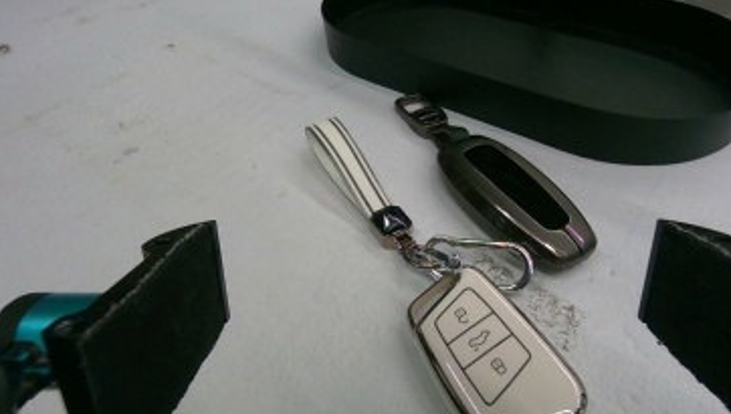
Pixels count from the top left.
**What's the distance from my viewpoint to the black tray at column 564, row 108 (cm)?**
22.3 centimeters

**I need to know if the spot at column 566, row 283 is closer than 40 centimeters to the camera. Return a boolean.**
true

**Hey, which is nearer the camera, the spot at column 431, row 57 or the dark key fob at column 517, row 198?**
the dark key fob at column 517, row 198

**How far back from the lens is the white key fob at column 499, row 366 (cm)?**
13.9 centimeters

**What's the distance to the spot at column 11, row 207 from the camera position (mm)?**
242 millimeters

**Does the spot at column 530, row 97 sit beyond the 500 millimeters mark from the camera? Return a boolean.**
false

